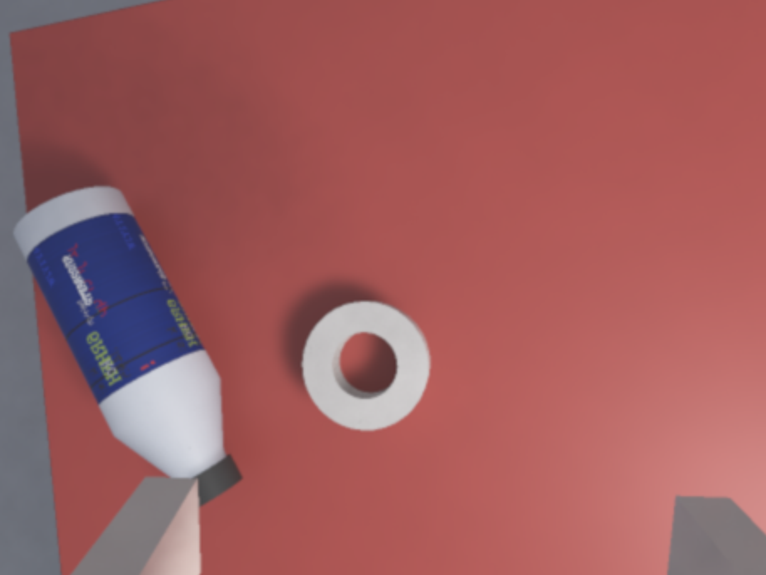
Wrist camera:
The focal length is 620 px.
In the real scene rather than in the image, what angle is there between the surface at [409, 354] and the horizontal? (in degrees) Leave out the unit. 0
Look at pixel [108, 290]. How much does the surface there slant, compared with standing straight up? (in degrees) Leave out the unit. 64
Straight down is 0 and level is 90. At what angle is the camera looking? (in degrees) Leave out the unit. 7
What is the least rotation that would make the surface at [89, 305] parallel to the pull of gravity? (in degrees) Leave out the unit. 86
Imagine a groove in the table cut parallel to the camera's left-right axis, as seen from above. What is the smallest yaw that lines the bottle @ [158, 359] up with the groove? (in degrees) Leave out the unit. 60
